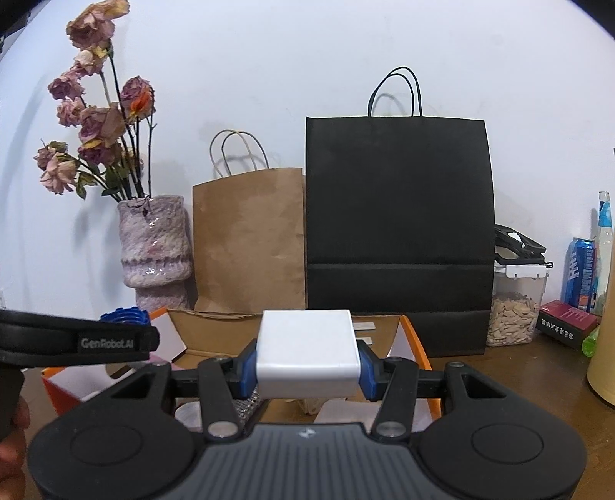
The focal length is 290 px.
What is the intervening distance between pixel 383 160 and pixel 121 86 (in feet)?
2.13

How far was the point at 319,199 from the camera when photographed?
0.35 m

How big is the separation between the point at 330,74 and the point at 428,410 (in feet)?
1.66

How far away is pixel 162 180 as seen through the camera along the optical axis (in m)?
0.50

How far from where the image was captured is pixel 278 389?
0.12m

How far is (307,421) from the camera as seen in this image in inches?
9.64

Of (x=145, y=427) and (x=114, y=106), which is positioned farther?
(x=114, y=106)

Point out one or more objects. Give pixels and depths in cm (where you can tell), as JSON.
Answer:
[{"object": "blue drink can", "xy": [580, 273]}, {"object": "box", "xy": [416, 346], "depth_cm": 23.6}, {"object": "white square plug-in charger", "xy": [307, 352], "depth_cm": 12.4}, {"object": "blue cap", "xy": [125, 315]}, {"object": "clear plastic canister", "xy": [514, 304]}]

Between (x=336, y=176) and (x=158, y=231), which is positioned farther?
(x=158, y=231)

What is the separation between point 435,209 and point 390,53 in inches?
12.50

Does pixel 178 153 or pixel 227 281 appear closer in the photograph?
pixel 227 281

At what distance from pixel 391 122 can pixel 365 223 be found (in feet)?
0.47

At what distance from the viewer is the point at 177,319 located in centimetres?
37.5

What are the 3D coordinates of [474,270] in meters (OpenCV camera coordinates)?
(0.213, -0.010, 0.325)

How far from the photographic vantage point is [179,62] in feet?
1.43

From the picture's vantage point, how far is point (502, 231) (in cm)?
33.9

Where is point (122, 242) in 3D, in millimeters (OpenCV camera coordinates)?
(-309, -59, 400)

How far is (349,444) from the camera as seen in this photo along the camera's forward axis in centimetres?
5.2
